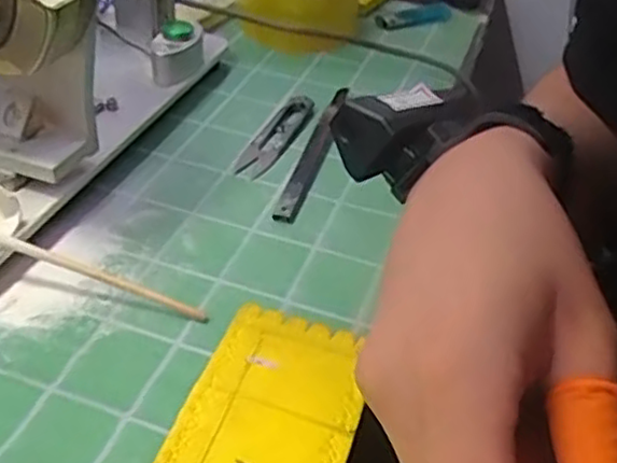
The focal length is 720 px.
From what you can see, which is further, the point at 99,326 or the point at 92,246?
the point at 92,246

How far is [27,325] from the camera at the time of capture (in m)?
0.345

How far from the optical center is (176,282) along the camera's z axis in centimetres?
37.5

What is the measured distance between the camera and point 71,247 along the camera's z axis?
388mm

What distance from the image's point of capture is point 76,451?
295mm

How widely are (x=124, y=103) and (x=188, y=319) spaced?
18.0 centimetres

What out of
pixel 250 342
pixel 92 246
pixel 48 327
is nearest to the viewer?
pixel 250 342

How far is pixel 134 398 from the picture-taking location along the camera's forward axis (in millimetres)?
317

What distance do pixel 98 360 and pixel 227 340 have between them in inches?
2.61

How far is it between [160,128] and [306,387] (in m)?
0.245

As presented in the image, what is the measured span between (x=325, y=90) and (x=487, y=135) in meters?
0.255

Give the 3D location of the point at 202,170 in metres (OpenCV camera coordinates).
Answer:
(-0.067, -0.039, 0.456)

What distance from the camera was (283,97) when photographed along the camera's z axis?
1.720ft

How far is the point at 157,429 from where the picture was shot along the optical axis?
0.306 meters

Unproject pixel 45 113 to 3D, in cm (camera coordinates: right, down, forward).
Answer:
(-14.7, -6.6, 39.7)

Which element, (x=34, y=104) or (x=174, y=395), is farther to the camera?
(x=34, y=104)

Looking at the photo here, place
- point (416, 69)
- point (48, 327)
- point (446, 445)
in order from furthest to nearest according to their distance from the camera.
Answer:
point (416, 69)
point (48, 327)
point (446, 445)

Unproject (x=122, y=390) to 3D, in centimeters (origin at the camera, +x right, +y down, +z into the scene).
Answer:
(-8.4, 7.1, 32.0)

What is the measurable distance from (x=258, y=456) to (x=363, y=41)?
1.393 ft

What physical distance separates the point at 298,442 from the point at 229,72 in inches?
13.51

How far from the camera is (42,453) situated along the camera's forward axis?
294 millimetres

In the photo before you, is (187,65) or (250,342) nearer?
(250,342)

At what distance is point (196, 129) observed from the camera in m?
0.490
